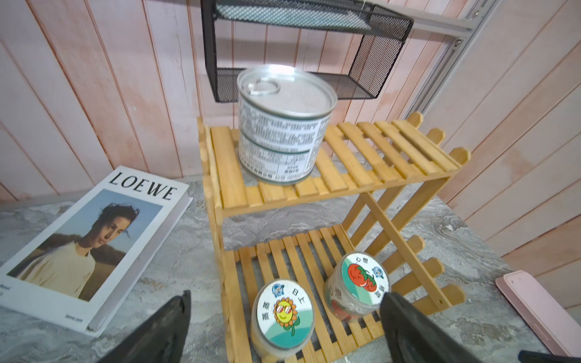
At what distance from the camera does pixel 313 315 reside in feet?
0.882

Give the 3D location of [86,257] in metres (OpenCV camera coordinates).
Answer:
(-0.321, 0.109, 0.329)

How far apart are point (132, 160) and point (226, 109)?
0.243 meters

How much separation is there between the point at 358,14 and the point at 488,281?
1.975 ft

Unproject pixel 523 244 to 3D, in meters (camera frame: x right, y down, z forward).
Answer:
(0.625, 0.145, 0.534)

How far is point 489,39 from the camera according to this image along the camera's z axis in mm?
531

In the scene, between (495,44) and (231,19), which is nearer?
(231,19)

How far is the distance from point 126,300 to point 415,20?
0.784 meters

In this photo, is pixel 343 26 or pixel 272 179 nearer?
pixel 272 179

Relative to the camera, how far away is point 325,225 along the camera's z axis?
497 millimetres

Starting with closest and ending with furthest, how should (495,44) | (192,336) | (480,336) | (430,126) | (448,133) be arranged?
(192,336)
(480,336)
(495,44)
(448,133)
(430,126)

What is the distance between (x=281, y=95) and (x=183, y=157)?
0.445 meters

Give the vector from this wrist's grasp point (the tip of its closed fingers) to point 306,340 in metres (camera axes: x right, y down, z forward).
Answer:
(0.027, 0.128, 0.155)

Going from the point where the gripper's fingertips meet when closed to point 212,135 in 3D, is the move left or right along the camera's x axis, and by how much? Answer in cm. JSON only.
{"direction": "left", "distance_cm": 7.2}

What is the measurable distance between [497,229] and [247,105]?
0.786 meters

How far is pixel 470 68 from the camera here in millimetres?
575

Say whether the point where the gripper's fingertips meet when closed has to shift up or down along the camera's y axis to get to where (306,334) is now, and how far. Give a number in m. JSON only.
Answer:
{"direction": "down", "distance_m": 0.123}

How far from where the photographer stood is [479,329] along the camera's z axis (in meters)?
0.399

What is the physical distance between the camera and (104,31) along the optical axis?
0.324 meters

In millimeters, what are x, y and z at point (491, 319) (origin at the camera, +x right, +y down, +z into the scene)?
(423, 257, 415)

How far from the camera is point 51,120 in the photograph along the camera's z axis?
370 millimetres

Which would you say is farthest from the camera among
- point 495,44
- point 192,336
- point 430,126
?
point 430,126

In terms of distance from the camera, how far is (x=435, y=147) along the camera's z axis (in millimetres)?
261

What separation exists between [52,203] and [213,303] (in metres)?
0.414

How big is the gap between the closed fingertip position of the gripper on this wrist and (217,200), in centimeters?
8.2

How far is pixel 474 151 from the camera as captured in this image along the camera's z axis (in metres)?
0.599

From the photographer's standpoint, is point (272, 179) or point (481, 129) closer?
point (272, 179)
